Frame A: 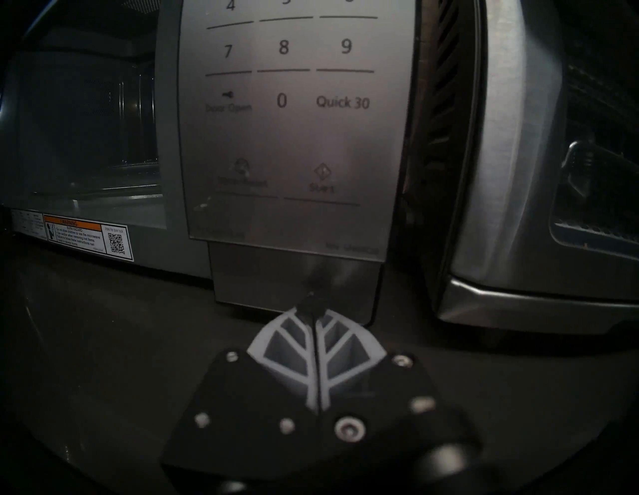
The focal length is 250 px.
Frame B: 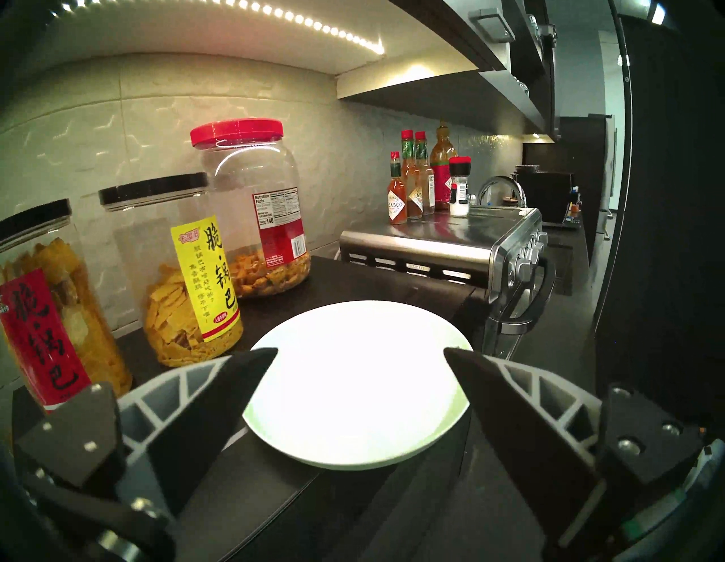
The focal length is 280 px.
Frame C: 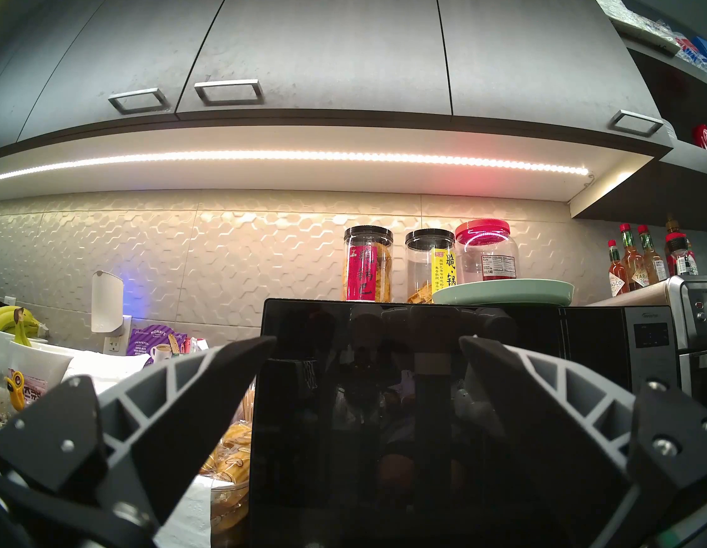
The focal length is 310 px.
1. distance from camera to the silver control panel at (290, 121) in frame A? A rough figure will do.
It's about 8 centimeters away.
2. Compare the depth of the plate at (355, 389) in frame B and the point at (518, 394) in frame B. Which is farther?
The plate at (355, 389) in frame B.
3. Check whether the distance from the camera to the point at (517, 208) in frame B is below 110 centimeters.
Yes.
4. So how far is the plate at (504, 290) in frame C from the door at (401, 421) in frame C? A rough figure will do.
Around 17 centimeters, point to point.
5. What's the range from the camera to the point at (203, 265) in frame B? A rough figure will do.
23 centimeters, roughly.
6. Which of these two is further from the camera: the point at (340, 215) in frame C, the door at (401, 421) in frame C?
The point at (340, 215) in frame C.
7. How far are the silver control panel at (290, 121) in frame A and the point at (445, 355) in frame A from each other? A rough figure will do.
Roughly 14 centimeters.
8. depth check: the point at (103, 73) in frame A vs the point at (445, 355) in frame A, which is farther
The point at (103, 73) in frame A is further.
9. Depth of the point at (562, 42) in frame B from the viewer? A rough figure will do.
Its depth is about 210 centimeters.
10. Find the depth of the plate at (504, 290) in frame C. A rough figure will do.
Close to 32 centimeters.
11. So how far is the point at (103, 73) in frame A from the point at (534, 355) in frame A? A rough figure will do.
Estimated: 67 centimeters.
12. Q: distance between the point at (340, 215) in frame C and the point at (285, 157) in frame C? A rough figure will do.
My estimate is 21 centimeters.
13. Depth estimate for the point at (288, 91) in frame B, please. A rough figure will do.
The depth is 48 centimeters.
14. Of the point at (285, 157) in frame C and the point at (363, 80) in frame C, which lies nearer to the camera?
Looks like the point at (363, 80) in frame C.
